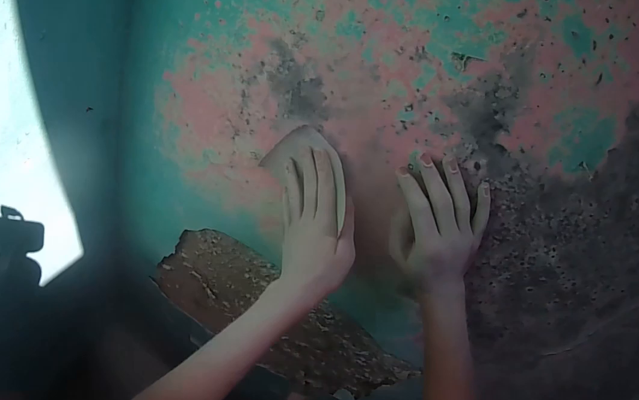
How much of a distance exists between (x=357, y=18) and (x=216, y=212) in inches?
14.96

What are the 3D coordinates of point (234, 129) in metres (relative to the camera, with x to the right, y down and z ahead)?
(-0.104, -0.087, 0.447)

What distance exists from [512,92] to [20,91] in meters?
0.463

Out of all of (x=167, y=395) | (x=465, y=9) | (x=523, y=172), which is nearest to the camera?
(x=465, y=9)

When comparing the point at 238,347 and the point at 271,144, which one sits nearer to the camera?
the point at 238,347

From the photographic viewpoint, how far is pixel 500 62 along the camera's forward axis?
0.271 metres

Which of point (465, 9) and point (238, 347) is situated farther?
point (238, 347)

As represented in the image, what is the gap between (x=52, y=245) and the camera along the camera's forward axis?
19.95 inches

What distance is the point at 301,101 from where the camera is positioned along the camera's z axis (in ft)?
1.254

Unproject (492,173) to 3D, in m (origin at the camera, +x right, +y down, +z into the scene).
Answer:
(0.176, -0.023, 0.342)

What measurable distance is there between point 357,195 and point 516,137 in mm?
195

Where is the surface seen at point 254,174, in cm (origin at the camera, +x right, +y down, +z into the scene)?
(-8.5, -3.4, 48.2)

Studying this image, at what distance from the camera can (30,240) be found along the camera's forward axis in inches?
16.90

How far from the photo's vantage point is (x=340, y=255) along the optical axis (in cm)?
40.2

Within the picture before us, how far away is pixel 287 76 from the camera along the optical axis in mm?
368

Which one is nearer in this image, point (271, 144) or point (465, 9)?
point (465, 9)

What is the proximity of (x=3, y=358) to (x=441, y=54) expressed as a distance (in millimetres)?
850

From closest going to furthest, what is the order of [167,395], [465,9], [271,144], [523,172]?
[465,9], [167,395], [523,172], [271,144]

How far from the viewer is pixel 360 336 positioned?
0.639m

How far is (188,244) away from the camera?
69.3 cm

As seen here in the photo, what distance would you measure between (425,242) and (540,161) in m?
0.142

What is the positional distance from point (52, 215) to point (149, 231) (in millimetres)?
265

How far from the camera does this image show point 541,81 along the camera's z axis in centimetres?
26.3
